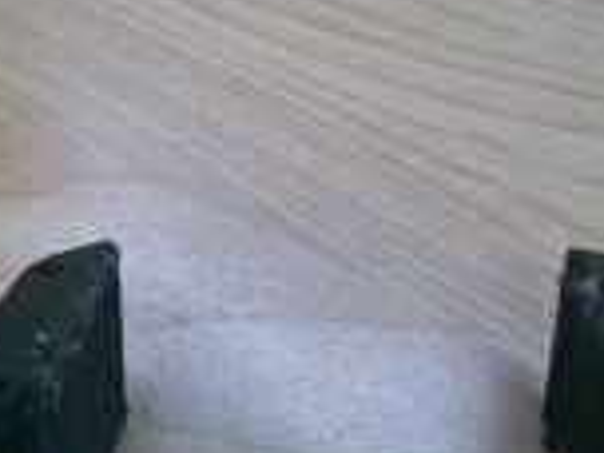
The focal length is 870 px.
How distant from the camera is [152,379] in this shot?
0.108 m

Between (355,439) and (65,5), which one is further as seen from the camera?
(65,5)

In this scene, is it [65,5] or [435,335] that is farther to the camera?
[65,5]

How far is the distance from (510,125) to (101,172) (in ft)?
0.202

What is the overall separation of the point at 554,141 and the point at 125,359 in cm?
7.1

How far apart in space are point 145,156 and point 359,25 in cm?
4.2

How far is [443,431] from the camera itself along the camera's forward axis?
106mm

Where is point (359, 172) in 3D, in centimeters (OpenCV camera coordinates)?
(0.8, -0.8, 12.7)

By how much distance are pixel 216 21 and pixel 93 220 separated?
4.2 centimetres

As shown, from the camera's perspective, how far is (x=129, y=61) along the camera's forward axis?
0.138 meters

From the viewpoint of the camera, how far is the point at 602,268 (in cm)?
8.9

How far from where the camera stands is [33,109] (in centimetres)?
13.2

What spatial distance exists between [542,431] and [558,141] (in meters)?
0.047

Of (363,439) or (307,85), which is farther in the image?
(307,85)

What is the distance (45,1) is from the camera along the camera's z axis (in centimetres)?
14.4

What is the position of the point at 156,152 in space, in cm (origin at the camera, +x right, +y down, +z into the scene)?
(-2.2, -1.1, 12.8)

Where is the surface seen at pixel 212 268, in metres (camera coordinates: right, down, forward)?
(-0.012, 0.006, 0.118)

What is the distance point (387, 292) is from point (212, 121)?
3.8 cm

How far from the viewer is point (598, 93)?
0.138m

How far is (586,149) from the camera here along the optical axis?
13.2cm

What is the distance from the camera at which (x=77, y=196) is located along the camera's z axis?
0.123m
